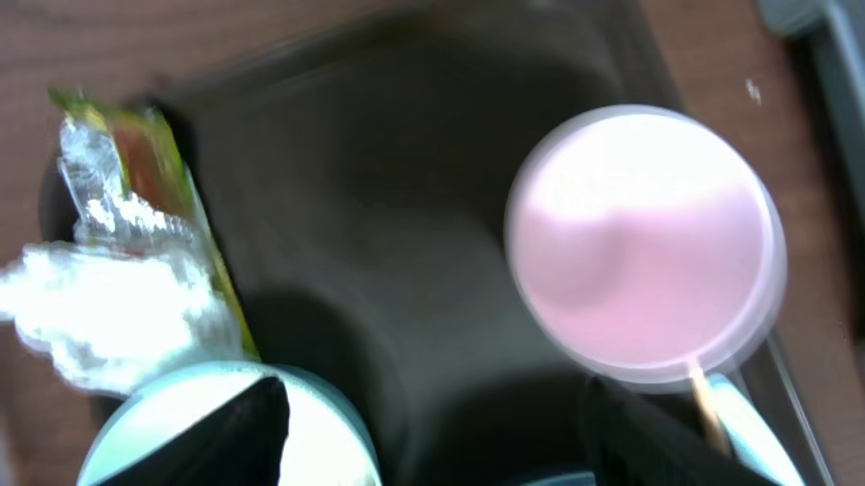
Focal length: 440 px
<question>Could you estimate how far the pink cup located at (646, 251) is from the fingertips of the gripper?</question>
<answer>The fingertips are 8.7 centimeters from the pink cup located at (646, 251).</answer>
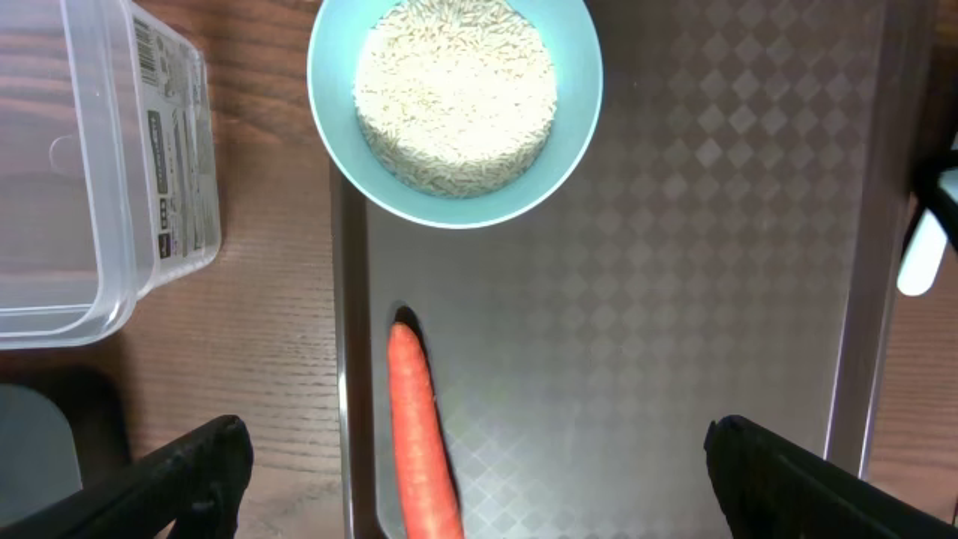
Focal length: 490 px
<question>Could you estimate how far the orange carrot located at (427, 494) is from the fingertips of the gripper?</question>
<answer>The fingertips are 17.8 centimeters from the orange carrot located at (427, 494).</answer>
